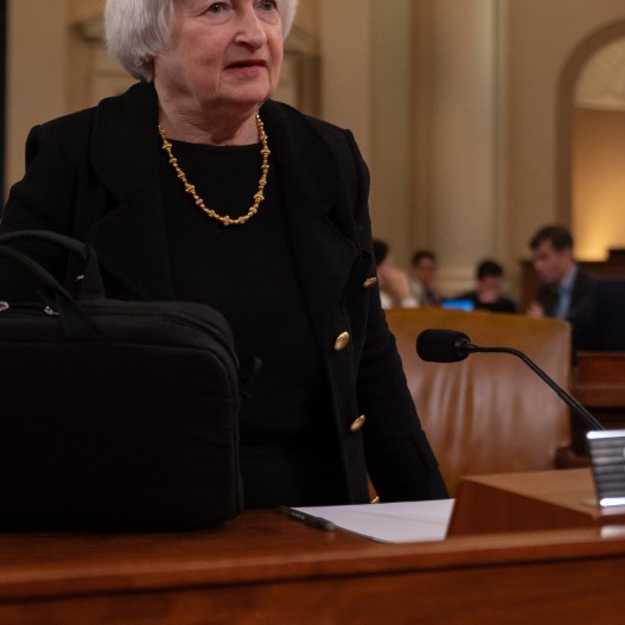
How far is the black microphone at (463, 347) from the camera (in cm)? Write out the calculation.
Edge pixels: (414, 345), (601, 423)
Physical size across the view ≈ 24.1 cm
Size in the image = √((601 - 414)² + (423 - 345)²) = 203 px
Focal length ≈ 1420 px
Depth = focal length × physical size / size in the image = 1420 × 24.1 / 203 = 168.6 cm
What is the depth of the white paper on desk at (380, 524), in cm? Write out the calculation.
Edge pixels: (287, 512), (454, 503)
Physical size across the view ≈ 16.3 cm
Size in the image = √((454 - 287)² + (512 - 503)²) = 167 px
Depth = focal length × physical size / size in the image = 1420 × 16.3 / 167 = 138.6 cm
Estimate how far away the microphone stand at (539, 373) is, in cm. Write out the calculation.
Edge pixels: (467, 342), (603, 430)
Physical size across the view ≈ 17.7 cm
Size in the image = √((603 - 467)² + (430 - 342)²) = 162 px
Depth = focal length × physical size / size in the image = 1420 × 17.7 / 162 = 155.1 cm
